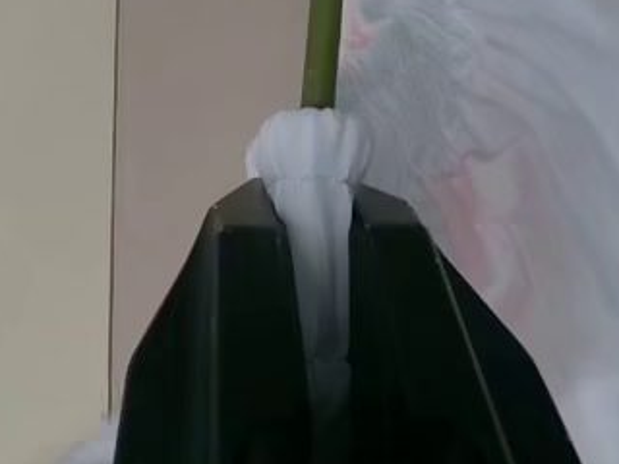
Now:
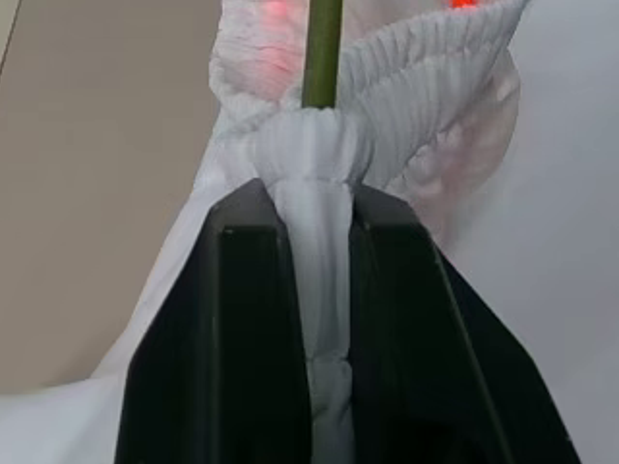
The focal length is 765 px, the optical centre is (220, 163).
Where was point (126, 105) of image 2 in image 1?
out of view
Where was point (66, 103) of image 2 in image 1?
out of view
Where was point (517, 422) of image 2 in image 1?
on the gripper
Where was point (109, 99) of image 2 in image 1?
out of view
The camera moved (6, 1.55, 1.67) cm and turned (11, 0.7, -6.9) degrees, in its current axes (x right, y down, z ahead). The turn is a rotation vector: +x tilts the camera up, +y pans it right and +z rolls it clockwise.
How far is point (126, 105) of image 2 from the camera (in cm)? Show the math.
In image 1: out of view, so can't triangulate
Depth ≈ 32.8 cm
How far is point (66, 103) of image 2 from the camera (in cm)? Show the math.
In image 1: out of view, so can't triangulate
Depth ≈ 34.1 cm
